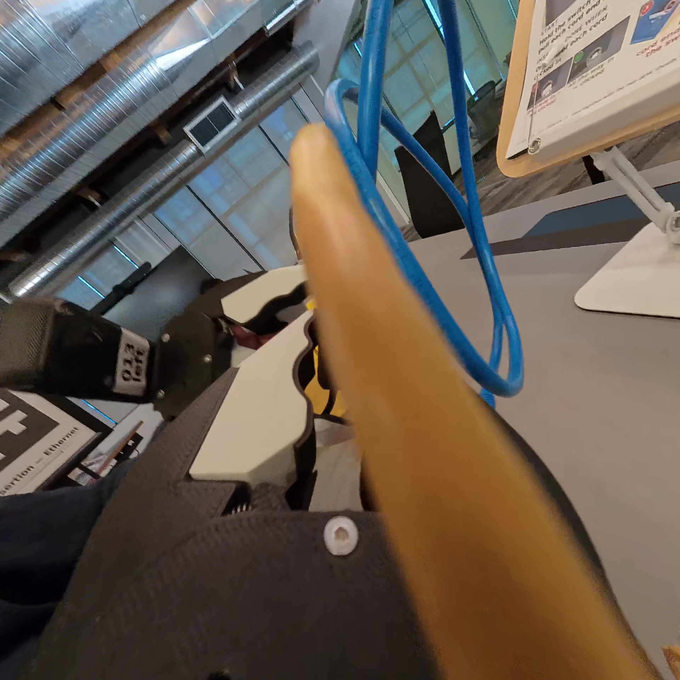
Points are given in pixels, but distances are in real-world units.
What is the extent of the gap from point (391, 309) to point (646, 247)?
1.445 feet

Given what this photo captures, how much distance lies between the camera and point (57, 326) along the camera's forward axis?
0.13 metres

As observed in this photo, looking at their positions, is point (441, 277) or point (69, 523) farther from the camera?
point (441, 277)

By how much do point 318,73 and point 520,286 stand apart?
5473 millimetres

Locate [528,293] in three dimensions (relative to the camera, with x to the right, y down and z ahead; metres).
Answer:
(0.267, -0.066, 0.405)

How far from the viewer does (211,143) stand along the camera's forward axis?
3848 mm

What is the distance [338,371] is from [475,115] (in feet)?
20.80

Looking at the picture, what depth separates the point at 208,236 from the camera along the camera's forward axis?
481.3 cm

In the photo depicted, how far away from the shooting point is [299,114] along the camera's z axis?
4.78 m

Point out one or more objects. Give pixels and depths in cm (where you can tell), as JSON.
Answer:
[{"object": "grey table", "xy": [588, 404], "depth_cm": 24.3}, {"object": "blurred yellow cord", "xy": [404, 404]}]

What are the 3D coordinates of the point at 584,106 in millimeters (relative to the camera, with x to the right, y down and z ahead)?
(203, -194, 236)

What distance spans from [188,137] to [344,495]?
509.1 centimetres

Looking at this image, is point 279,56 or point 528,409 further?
point 279,56

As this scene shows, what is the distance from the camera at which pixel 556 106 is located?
0.26 meters

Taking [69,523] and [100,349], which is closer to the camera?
[100,349]

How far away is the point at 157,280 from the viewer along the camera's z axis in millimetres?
3433

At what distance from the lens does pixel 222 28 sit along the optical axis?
2.57m

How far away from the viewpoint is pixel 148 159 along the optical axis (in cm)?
397.3
